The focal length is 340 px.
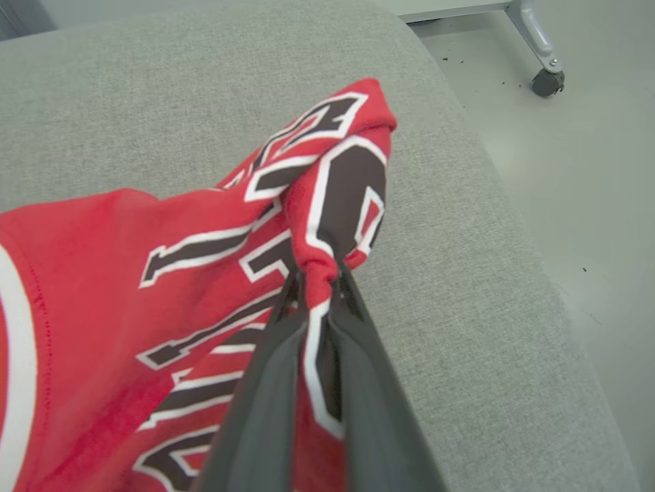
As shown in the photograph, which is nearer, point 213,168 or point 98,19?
point 213,168

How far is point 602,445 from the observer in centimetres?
18.0

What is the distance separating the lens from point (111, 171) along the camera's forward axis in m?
0.186

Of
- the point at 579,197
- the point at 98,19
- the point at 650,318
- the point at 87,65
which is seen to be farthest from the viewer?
the point at 579,197

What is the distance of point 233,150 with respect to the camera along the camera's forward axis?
0.669 ft

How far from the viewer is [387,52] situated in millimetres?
271

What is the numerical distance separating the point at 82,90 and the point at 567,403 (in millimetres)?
345

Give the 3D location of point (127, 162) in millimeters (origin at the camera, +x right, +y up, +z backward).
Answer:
(-119, 49, -190)

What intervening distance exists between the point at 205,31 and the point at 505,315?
28.3 centimetres

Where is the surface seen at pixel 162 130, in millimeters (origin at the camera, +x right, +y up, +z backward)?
(-104, 72, -202)

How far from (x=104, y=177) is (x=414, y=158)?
0.633 ft

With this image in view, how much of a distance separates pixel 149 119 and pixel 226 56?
2.97 inches

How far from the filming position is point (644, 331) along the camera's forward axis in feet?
1.774

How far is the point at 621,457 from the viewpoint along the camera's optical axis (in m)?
0.179

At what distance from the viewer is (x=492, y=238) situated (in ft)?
0.702

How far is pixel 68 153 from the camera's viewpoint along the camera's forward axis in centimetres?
18.7

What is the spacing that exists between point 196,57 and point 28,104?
0.371 feet

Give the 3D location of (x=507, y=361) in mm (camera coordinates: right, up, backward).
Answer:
(97, -62, -186)

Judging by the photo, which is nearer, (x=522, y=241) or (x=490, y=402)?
(x=490, y=402)

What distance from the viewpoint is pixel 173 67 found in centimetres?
22.4

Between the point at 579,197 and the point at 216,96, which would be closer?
the point at 216,96

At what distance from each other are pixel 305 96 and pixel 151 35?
0.127 metres

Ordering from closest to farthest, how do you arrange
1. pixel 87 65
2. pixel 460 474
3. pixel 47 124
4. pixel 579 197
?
pixel 460 474
pixel 47 124
pixel 87 65
pixel 579 197
